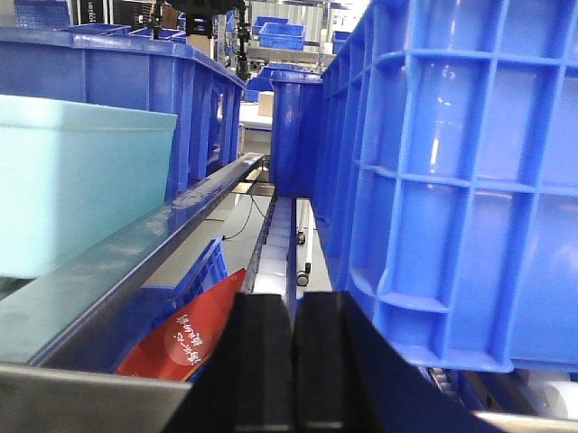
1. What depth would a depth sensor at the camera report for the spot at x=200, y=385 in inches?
3.0 inches.
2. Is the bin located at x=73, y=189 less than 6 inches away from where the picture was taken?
No.
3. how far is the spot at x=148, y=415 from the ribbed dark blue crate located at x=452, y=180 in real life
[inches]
5.9 inches.
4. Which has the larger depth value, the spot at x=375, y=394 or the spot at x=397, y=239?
The spot at x=397, y=239.
